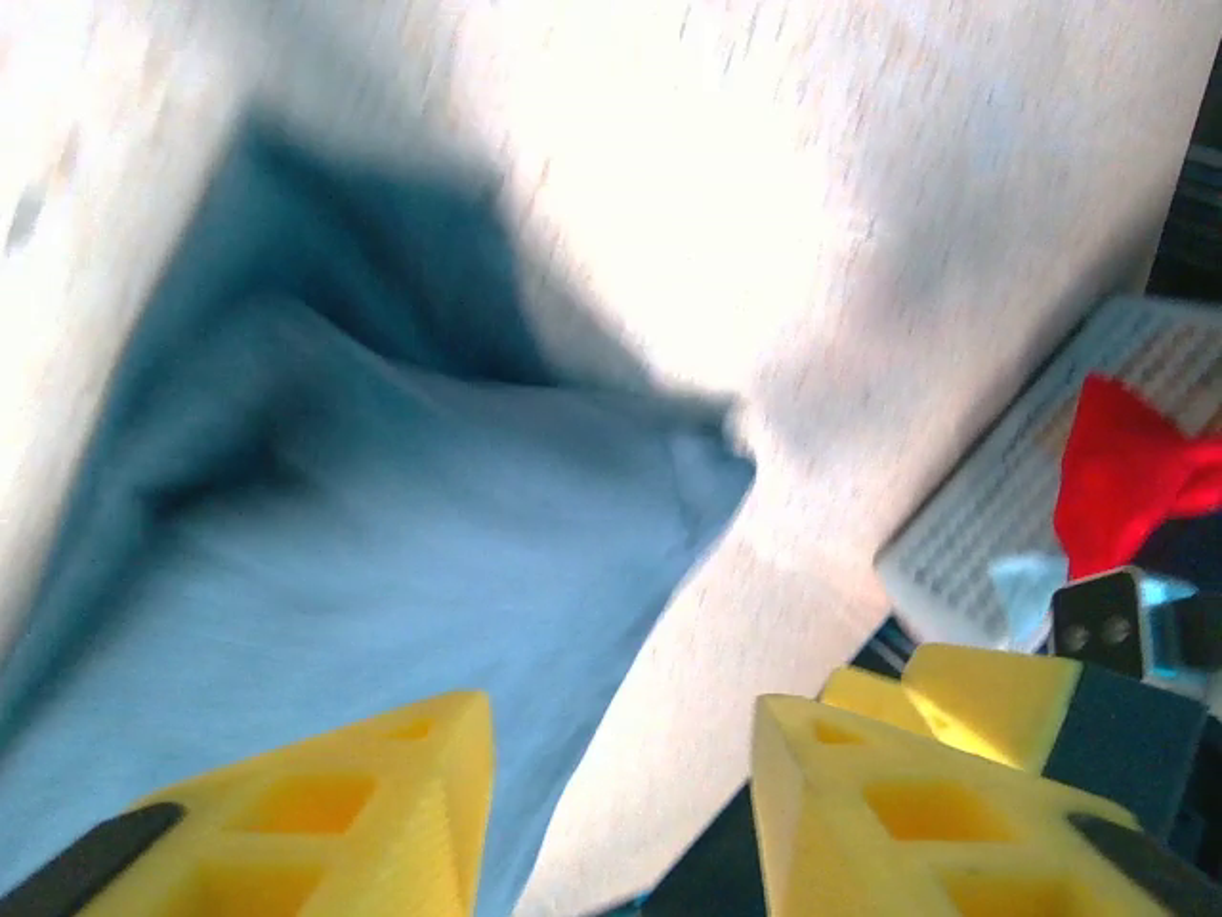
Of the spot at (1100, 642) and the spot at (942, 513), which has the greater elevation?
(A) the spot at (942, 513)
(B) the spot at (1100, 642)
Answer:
B
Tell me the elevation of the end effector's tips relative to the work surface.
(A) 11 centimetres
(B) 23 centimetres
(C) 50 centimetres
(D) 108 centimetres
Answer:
A
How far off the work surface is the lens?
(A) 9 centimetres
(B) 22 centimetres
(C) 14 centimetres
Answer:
C
